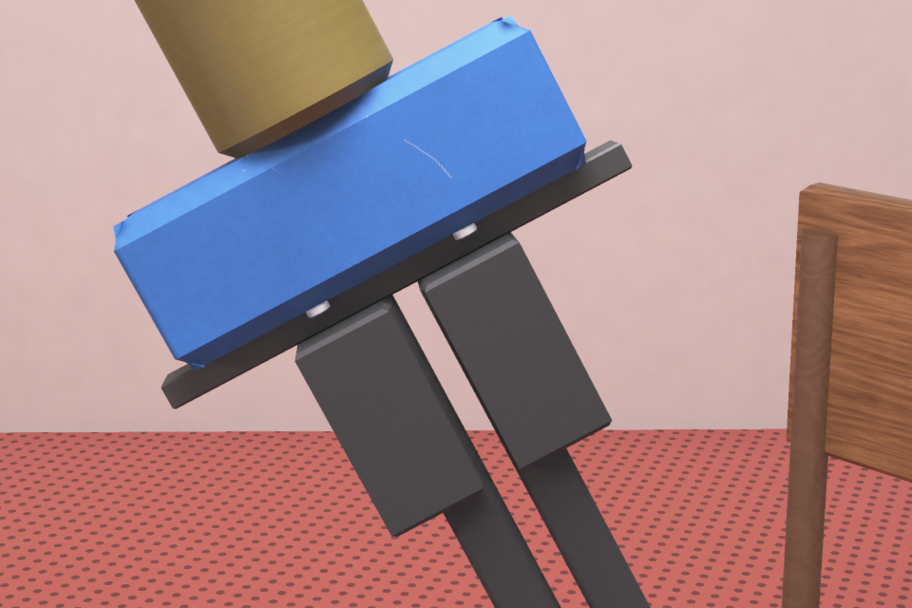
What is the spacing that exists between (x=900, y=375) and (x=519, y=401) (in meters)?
0.88

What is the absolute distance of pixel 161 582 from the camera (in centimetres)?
248.7

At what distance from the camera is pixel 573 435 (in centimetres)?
34.9

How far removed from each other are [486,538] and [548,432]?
0.03m

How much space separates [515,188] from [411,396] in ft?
0.15

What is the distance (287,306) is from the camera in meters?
0.34

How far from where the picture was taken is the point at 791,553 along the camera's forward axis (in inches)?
49.93

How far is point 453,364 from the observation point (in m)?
3.01

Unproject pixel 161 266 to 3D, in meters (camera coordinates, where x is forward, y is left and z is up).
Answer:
(0.341, 0.059, 0.008)

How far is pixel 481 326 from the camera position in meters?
0.34

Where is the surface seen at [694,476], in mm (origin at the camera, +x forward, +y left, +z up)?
(2839, -399, -288)

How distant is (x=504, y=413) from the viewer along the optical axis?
1.141 feet

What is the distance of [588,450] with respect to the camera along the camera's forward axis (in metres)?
2.95

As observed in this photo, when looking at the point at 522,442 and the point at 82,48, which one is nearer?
the point at 522,442

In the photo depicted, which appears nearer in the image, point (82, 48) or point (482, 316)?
point (482, 316)

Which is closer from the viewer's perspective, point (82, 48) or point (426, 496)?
point (426, 496)

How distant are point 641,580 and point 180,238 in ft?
7.23

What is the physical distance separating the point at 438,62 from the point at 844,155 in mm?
2636

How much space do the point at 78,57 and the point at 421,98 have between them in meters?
2.61

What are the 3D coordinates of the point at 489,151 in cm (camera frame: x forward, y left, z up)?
(34.2, -0.7, 3.1)

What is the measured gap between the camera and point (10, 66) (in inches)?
112.39
